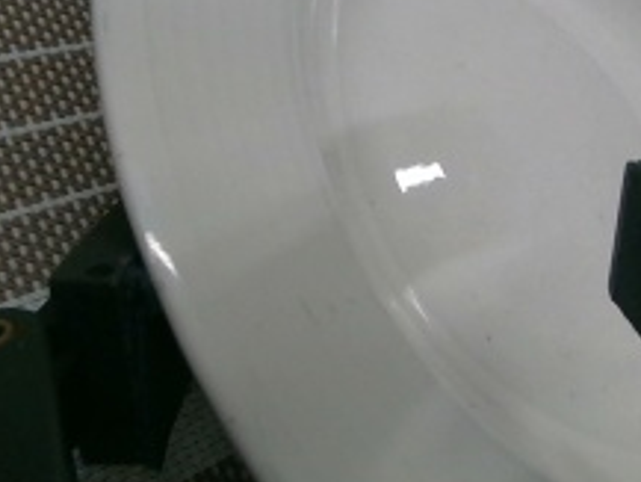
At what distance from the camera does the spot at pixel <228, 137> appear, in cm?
8.0 cm
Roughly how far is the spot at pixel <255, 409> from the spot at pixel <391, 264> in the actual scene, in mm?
43 mm
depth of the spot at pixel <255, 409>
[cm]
6.9 cm
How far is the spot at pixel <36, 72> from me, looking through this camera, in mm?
105 mm
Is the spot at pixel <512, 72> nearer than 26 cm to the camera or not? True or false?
true
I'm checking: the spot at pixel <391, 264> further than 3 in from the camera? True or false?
true
